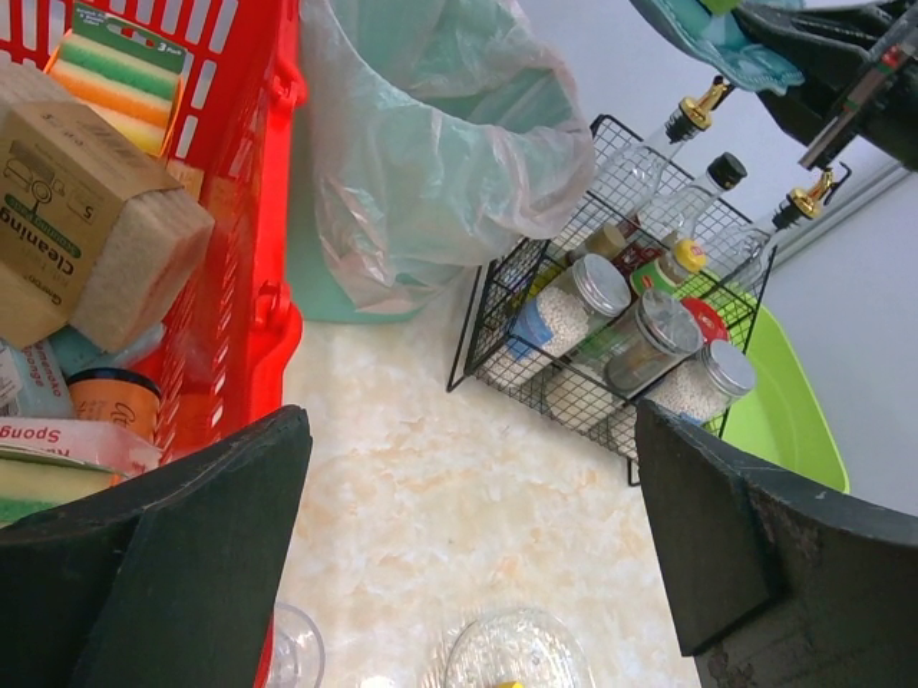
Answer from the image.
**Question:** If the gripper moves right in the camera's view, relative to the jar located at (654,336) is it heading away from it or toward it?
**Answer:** toward it

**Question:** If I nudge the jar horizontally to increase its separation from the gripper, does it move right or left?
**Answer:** right

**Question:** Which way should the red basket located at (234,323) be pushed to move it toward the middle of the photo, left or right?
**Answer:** right

